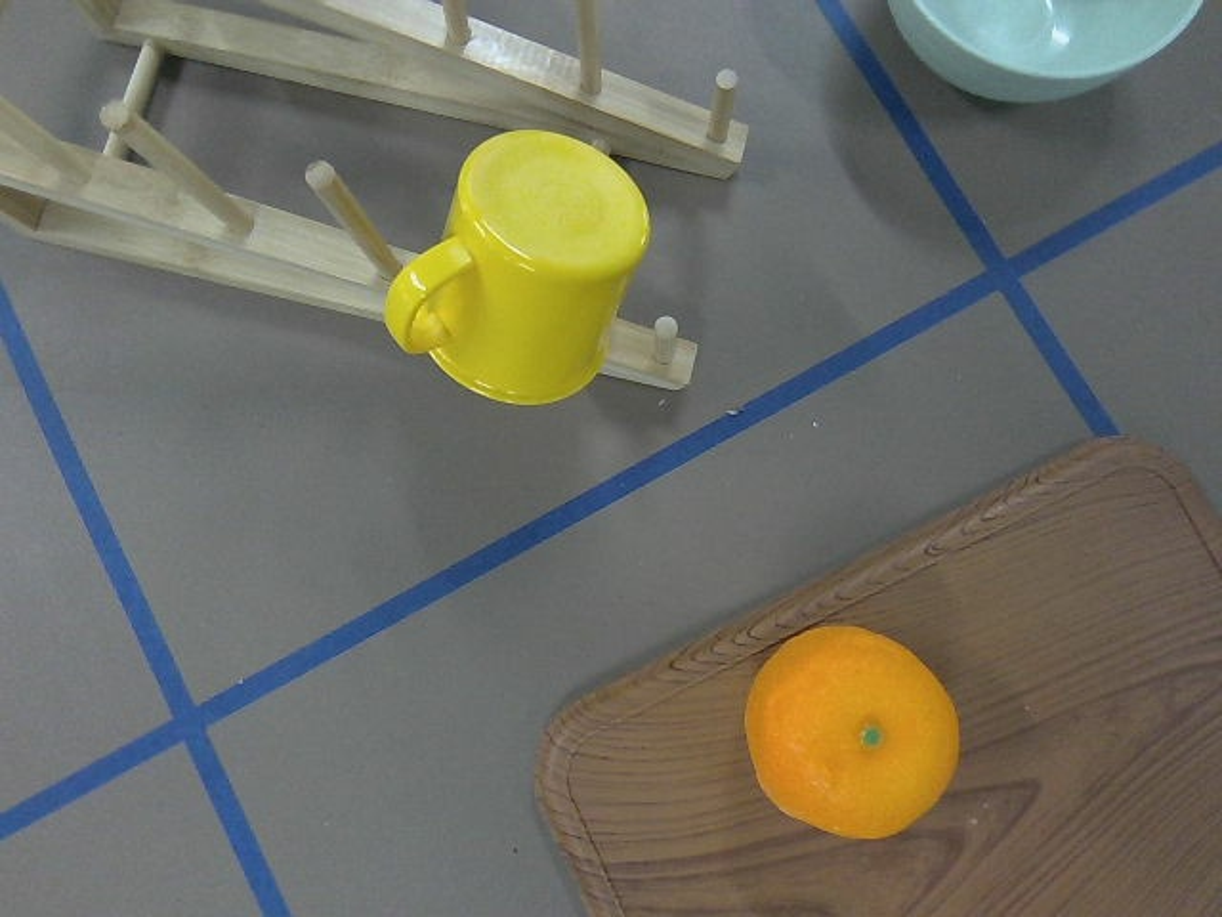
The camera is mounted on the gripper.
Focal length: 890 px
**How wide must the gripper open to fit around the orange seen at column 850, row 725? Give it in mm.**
72 mm

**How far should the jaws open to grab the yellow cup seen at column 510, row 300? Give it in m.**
0.065 m

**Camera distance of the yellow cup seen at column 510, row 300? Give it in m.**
0.288 m

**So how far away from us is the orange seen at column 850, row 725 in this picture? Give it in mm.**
300 mm

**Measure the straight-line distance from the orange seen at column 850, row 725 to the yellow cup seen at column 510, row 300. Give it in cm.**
18.2 cm

